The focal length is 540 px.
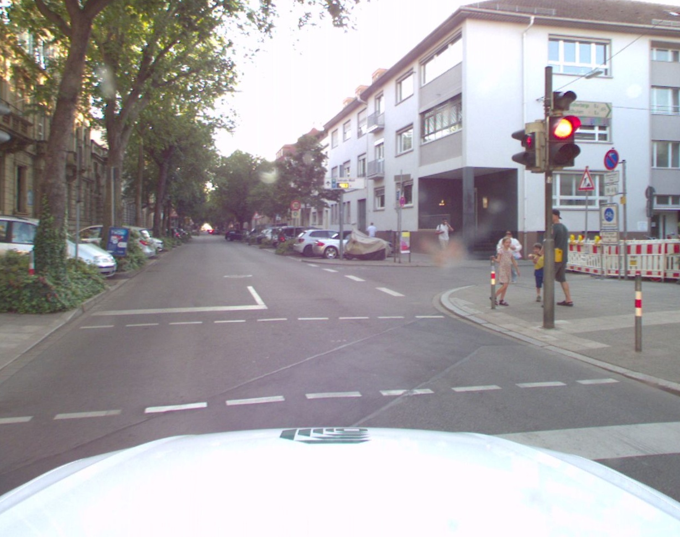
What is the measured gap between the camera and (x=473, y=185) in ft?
91.7

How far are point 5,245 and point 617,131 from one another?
24938 millimetres

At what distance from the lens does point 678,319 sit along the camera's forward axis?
8.64 metres

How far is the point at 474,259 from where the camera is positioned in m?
23.7

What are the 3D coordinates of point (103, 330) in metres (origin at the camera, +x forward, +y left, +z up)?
(7.98, 3.56, -0.90)

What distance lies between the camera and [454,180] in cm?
2900

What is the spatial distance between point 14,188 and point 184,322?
819 inches

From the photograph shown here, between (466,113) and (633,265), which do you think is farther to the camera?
(466,113)

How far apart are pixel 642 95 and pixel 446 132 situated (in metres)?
9.21

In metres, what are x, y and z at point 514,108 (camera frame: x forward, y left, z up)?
(23.74, -7.73, 7.10)

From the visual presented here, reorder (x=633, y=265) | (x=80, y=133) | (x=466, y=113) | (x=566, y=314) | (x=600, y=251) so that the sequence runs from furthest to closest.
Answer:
1. (x=80, y=133)
2. (x=466, y=113)
3. (x=600, y=251)
4. (x=633, y=265)
5. (x=566, y=314)

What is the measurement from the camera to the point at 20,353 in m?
6.50

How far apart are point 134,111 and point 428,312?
43.3ft

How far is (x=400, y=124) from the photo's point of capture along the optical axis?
30.8 m

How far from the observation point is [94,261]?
43.1 ft

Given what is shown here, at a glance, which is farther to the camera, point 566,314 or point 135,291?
point 135,291

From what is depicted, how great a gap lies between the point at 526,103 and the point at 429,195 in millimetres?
7001

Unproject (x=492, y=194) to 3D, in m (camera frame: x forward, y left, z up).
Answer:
(26.13, -7.33, 3.58)

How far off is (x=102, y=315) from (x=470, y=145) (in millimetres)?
18210

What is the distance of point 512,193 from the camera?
24.4 meters

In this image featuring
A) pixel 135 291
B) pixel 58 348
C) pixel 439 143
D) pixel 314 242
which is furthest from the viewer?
pixel 314 242

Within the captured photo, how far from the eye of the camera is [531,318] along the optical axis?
9063 mm
